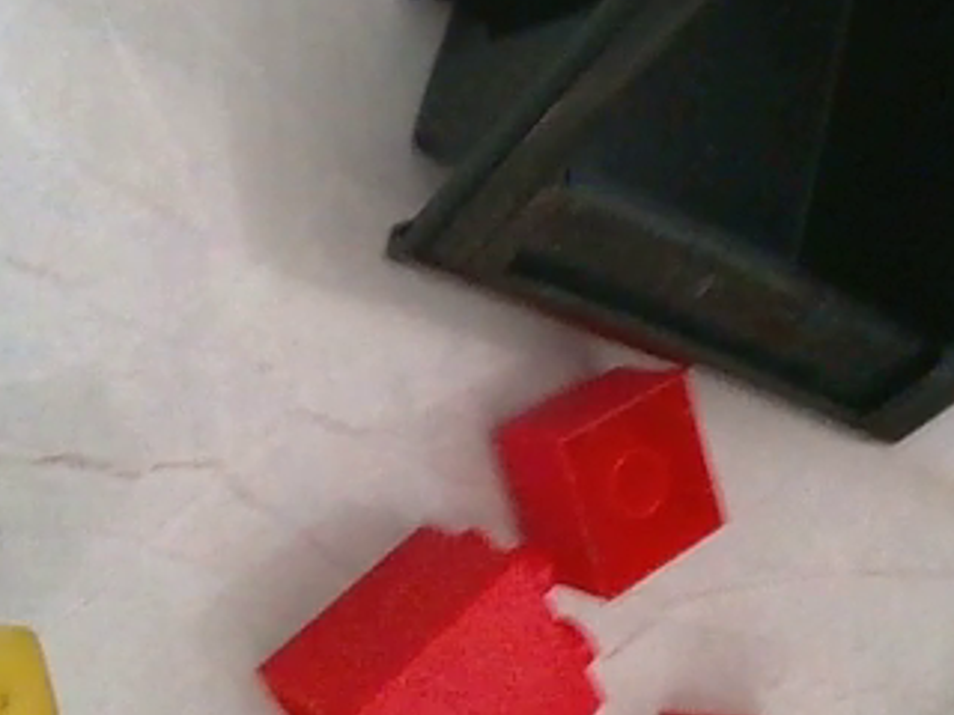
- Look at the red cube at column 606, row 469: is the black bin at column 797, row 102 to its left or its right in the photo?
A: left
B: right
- B: right
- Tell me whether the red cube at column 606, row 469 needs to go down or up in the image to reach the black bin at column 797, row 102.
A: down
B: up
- B: up
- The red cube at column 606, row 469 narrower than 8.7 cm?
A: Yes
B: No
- A: Yes
